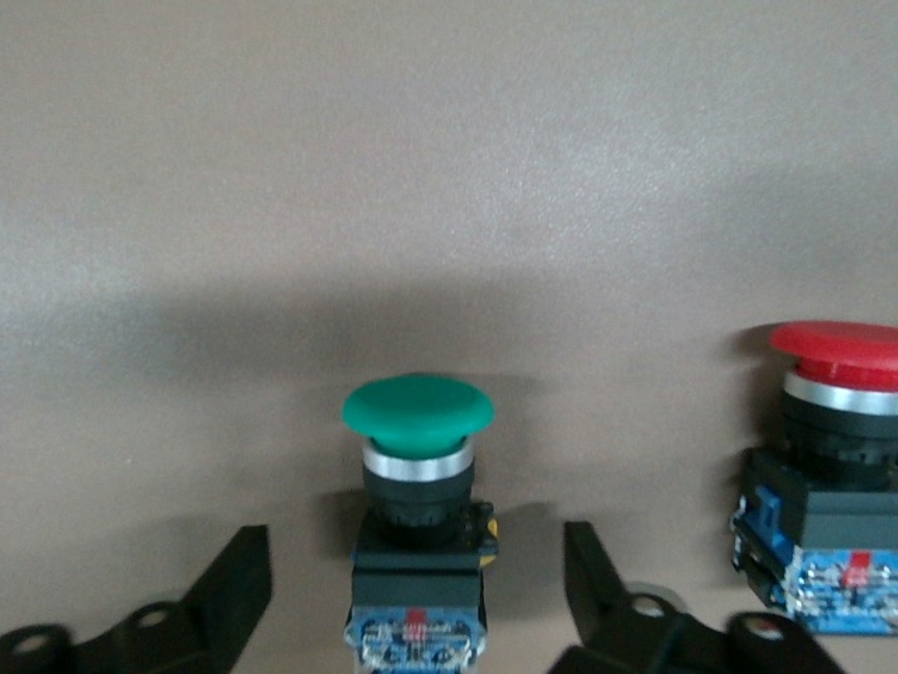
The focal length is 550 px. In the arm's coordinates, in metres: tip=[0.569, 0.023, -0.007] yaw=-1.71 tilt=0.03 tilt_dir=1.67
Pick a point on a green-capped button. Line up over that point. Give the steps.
Green-capped button: pixel (418, 407)
Where the gripper would land: (416, 537)
Error right in the image ≈ 0.004 m
Error up in the image ≈ 0.047 m
Image right, in the arm's axes = (cos(yaw), sin(yaw)) = (cos(-1.71), sin(-1.71)) = (-0.139, -0.990)
Image up, in the arm's axes = (-sin(yaw), cos(yaw)) = (0.990, -0.139)
Move = error right × image right + error up × image up = 0.004 × (-0.139, -0.990) + 0.047 × (0.990, -0.139) = (0.046, -0.010) m
Goal = tip + move = (0.569, 0.023) + (0.046, -0.010) = (0.615, 0.013) m
Distance to move = √(0.046² + (-0.010)²) = 0.047 m
Lined up to begin with (within 0.02 m)? 0.047 ≥ 0.02, so no
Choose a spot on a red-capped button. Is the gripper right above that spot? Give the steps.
Red-capped button: pixel (842, 423)
Where the gripper would land: (416, 537)
Error right in the image ≈ 0.106 m
Error up in the image ≈ 0.042 m
Image right, in the arm's axes = (cos(yaw), sin(yaw)) = (cos(-1.71), sin(-1.71)) = (-0.139, -0.990)
Image up, in the arm's axes = (-sin(yaw), cos(yaw)) = (0.990, -0.139)
Move = error right × image right + error up × image up = 0.106 × (-0.139, -0.990) + 0.042 × (0.990, -0.139) = (0.027, -0.111) m
Goal = tip + move = (0.569, 0.023) + (0.027, -0.111) = (0.596, -0.088) m
Distance to move = √(0.027² + (-0.111)²) = 0.114 m
Lined up (within 0.02 m)? 0.114 ≥ 0.02, so no
